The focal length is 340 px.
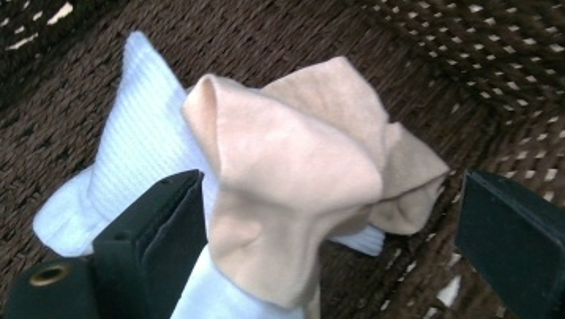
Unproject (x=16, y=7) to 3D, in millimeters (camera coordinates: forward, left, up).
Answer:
(180, 134, 77)

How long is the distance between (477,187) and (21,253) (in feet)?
0.704

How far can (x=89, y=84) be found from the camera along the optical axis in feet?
0.667

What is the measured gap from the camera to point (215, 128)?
0.151 m

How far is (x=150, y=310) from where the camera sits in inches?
2.63

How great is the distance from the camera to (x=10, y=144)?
193 mm

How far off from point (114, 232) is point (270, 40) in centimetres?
18.2

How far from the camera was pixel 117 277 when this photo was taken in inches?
2.54

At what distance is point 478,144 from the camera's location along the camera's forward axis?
0.224 metres

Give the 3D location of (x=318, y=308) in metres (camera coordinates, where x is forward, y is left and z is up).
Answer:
(0.189, -0.020, -0.084)

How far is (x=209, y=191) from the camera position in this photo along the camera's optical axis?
0.579ft

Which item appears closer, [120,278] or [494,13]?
[120,278]

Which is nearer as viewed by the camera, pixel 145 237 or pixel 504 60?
pixel 145 237

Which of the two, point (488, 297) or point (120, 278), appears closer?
point (120, 278)

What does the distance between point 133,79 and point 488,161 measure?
0.657 feet

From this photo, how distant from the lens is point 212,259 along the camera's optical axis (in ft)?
0.572

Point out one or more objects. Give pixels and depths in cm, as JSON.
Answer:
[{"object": "white sock", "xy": [136, 147], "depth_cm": 16.9}, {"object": "beige sock", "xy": [295, 168], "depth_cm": 16.0}]

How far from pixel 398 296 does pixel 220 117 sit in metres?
0.133
